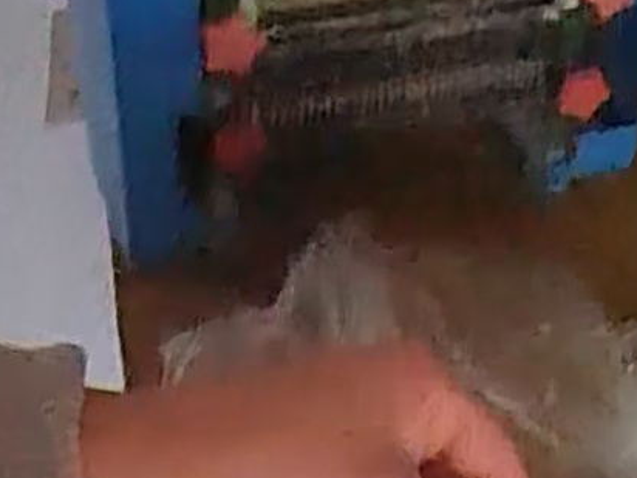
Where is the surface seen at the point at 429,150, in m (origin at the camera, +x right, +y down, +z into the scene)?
(0.081, -0.065, 0.870)

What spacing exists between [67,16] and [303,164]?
0.21 m

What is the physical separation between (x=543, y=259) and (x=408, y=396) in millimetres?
757

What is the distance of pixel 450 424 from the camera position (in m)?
0.35

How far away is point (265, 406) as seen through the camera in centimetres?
33.6

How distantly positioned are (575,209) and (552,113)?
259 millimetres

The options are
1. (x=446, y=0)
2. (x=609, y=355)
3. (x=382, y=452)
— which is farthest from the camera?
(x=446, y=0)

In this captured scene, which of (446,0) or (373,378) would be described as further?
(446,0)

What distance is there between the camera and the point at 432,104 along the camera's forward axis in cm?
81.9

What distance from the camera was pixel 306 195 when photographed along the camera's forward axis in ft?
3.24

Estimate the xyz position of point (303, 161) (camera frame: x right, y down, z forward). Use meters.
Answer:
(-0.011, -0.061, 0.940)

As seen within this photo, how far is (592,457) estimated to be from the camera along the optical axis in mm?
666

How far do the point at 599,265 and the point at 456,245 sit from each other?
13.0 centimetres

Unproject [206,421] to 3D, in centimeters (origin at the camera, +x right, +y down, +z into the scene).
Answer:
(-3.1, 5.0, 33.5)

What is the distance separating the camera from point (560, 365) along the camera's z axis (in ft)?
2.15

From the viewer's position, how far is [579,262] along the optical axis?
1.07 metres

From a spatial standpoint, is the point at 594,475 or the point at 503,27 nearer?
the point at 594,475

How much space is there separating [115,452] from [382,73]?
0.49 meters

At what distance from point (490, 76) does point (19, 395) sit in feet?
1.72

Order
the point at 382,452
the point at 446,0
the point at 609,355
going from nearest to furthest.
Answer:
the point at 382,452, the point at 609,355, the point at 446,0

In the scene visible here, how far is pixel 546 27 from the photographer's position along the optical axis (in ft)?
2.51

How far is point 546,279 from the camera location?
1091mm
